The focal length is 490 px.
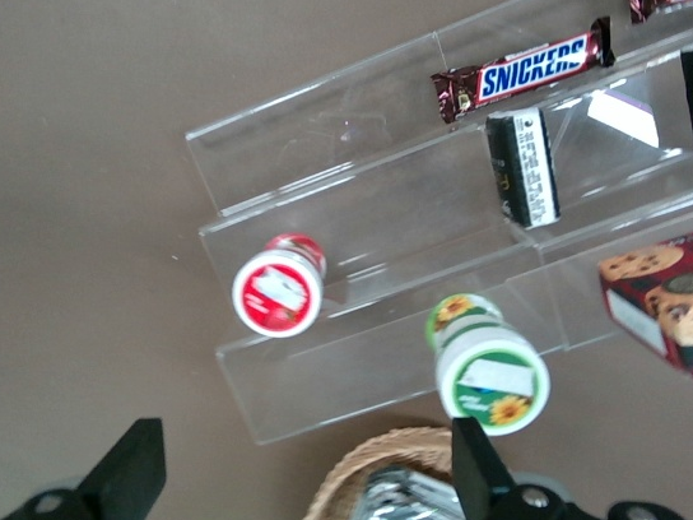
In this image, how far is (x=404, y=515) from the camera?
0.47 metres

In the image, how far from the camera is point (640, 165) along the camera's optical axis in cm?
41.3

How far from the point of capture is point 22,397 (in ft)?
1.72

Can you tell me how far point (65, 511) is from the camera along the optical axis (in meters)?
0.09

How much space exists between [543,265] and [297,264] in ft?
0.53

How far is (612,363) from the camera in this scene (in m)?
0.49

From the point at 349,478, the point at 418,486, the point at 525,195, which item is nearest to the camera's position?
the point at 525,195

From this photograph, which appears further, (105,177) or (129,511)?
(105,177)

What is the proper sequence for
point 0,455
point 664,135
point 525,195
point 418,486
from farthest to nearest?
point 0,455 → point 418,486 → point 664,135 → point 525,195

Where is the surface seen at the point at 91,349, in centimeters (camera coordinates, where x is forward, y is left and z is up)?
(50.9, 26.8, -9.4)

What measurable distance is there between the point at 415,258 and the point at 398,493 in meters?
0.21

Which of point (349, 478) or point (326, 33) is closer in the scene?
point (326, 33)

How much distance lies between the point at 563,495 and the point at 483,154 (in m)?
0.38

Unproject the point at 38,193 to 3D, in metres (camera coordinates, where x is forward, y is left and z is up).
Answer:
(0.472, 0.301, 0.065)

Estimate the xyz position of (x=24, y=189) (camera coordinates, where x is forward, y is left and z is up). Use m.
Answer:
(0.472, 0.315, 0.069)

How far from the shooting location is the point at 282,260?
0.30 metres

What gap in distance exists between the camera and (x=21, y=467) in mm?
546

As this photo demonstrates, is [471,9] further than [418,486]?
No

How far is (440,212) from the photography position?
44.8cm

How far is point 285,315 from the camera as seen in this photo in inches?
12.30

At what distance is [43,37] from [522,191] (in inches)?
17.25

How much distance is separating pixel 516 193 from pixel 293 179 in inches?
8.47

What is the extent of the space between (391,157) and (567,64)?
6.30 inches
